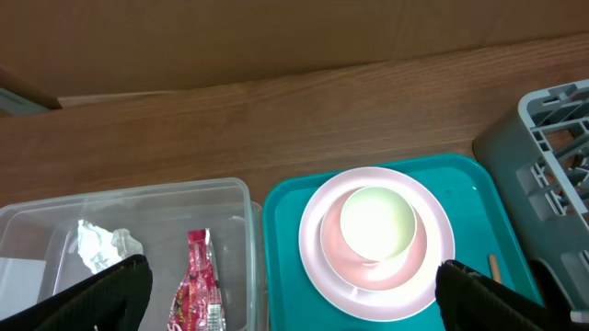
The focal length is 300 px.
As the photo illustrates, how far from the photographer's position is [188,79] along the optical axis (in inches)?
20.51

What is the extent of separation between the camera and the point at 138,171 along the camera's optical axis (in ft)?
1.555

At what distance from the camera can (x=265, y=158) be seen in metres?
0.454

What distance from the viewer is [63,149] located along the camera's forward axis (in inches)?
20.07

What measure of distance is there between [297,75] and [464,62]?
269 millimetres

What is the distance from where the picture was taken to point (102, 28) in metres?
0.423

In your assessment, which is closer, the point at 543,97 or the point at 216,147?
the point at 543,97

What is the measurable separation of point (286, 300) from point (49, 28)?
507mm

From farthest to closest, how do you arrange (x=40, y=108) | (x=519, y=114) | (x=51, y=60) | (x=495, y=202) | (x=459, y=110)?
(x=40, y=108) > (x=51, y=60) > (x=459, y=110) > (x=495, y=202) > (x=519, y=114)

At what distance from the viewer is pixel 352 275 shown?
0.347 m

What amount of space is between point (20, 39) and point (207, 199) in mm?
393

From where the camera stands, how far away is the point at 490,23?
1.428 feet

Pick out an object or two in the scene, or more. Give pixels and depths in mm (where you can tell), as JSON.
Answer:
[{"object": "crumpled tissue wad", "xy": [106, 244], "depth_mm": 362}, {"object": "clear tub", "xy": [138, 198]}, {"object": "red snack wrapper", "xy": [198, 276], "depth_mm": 366}]

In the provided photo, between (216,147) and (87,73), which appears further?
(87,73)

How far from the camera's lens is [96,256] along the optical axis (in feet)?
1.183

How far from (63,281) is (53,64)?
359 mm

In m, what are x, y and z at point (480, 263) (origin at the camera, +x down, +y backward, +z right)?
(0.117, -0.358, 0.224)

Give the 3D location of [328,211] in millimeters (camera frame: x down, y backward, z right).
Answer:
(57, -379, 41)
